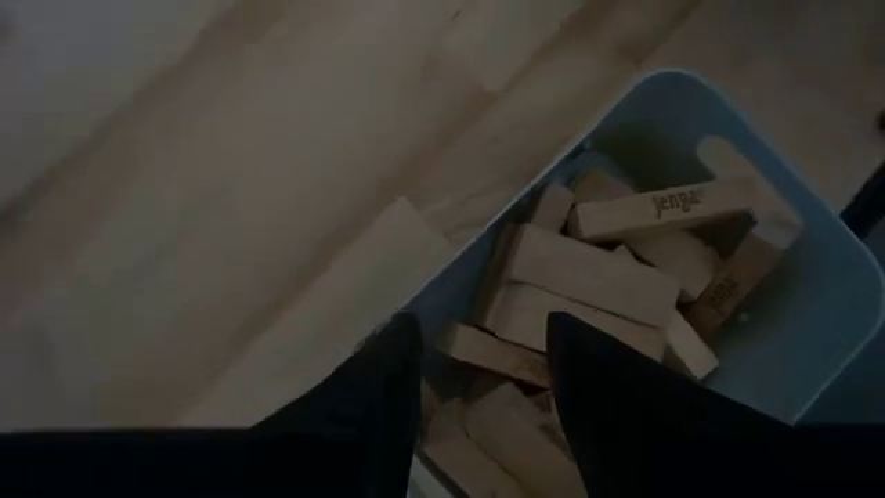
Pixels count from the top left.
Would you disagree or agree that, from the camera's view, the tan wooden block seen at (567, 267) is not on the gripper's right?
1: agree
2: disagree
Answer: 2
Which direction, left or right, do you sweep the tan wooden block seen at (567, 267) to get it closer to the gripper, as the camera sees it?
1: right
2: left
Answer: 2
